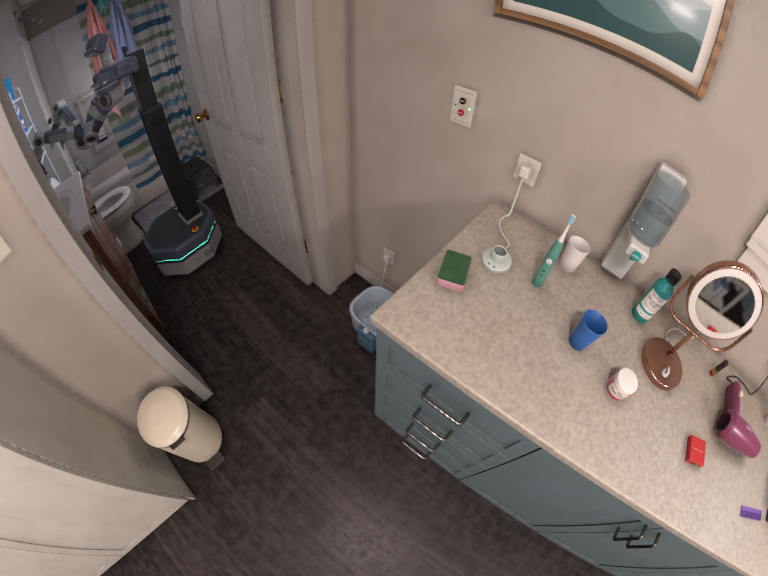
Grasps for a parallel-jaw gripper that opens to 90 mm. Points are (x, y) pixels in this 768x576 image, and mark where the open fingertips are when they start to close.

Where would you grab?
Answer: [[569, 325], [600, 345]]

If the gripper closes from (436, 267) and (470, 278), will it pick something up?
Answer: Yes

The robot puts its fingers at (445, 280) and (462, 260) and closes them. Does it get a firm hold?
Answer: No

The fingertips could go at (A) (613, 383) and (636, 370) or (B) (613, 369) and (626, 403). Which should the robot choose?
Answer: B

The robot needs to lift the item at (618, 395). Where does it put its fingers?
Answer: [[611, 371], [628, 400]]

